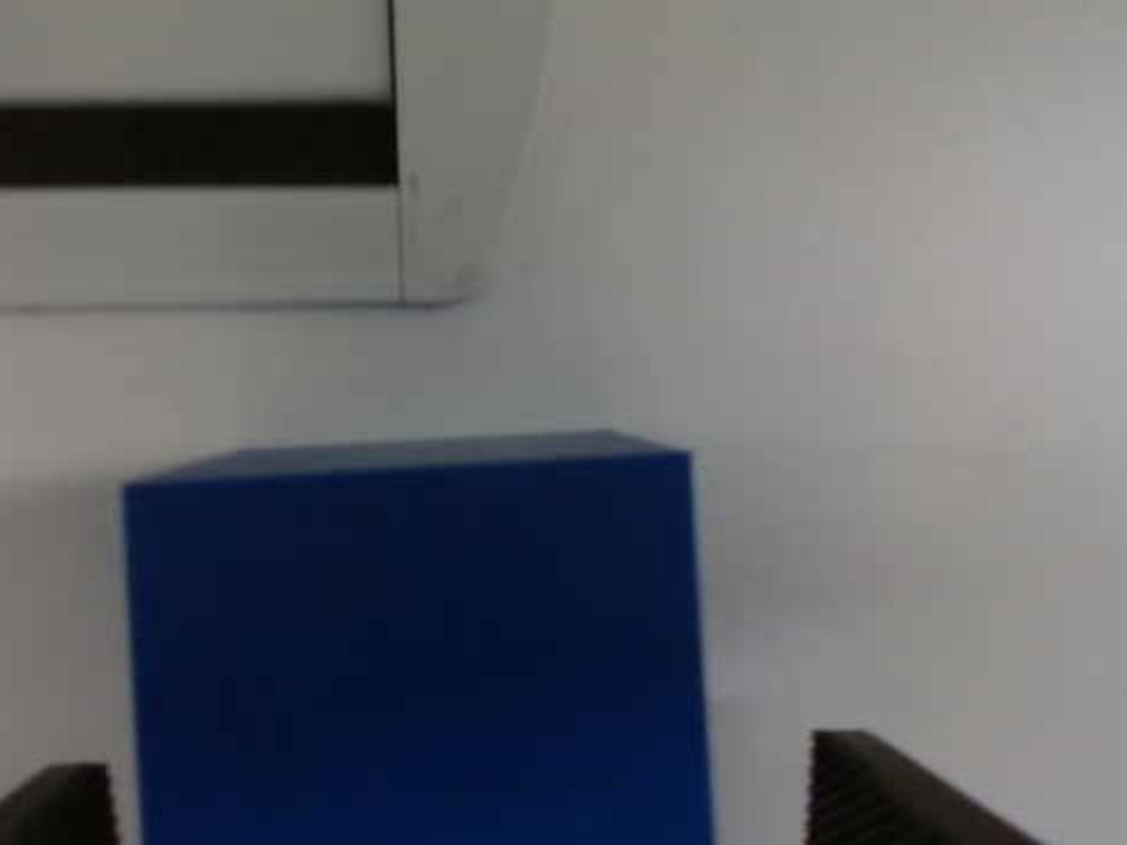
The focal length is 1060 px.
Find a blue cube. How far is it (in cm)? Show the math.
Position in the image: (414, 602)
Edges: (135, 666), (697, 635)
Span in the image = √((697 − 135)² + (666 − 635)²) = 563 px
True span ≈ 6.1 cm
Distance from the camera = focal length × true span ÷ span in the image = 1060 × 6.1 ÷ 563 = 11.5 cm
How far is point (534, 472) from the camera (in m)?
0.115
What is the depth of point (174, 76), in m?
0.146
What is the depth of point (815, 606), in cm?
15.1
